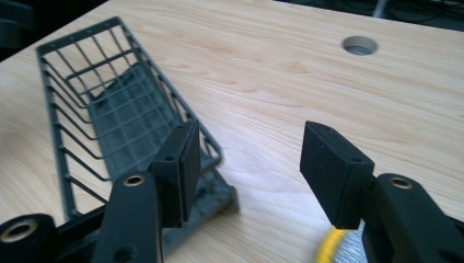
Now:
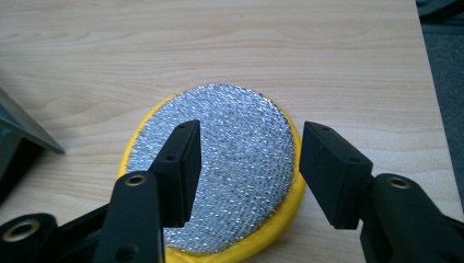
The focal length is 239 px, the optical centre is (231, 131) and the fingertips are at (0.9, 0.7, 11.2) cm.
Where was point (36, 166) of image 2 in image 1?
[219, 216]
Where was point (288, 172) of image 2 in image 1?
out of view
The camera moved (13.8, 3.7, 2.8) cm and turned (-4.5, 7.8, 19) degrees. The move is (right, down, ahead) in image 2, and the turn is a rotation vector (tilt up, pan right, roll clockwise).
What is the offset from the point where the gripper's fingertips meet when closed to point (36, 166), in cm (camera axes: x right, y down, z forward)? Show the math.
In image 1: (219, 216)
Lens distortion: small
Without the rotation = (219, 216) rotated by (4.5, -7.8, -19) degrees = (212, 201)
Parallax in x = 212 - 36 = 176 px
Pixels from centre = 212 - 231 = -19 px
Depth = (focal length * move right - pixels from centre * move ahead) / parallax = (239 * 13.8 - (-19) * 2.8) / 176 = (3298.2 - (-53.2)) / 176 = 3351.4 / 176 = 19.0 cm
Right of the camera: about -15.7 cm
Down from the camera: about 2.8 cm
Offset = (right, down, depth) - fingertips = (-15.7, 2.8, 19.0) - (0.9, 0.7, 11.2) = (-16.6, 2.1, 7.8) cm
Between the fingers? no
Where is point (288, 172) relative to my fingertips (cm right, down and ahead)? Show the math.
In image 1: out of view, so can't triangulate
Depth: about 13.0 cm
Right of the camera = (x - centre x) * depth / focal length = (288 - 231) * 13.0 / 239 = 3.1 cm
Down from the camera = (y - centre y) * depth / focal length = (172 - 131) * 13.0 / 239 = 2.2 cm
Offset = (right, down, depth) - fingertips = (3.1, 2.2, 13.0) - (0.9, 0.7, 11.2) = (2.2, 1.5, 1.8) cm
Between the fingers? no
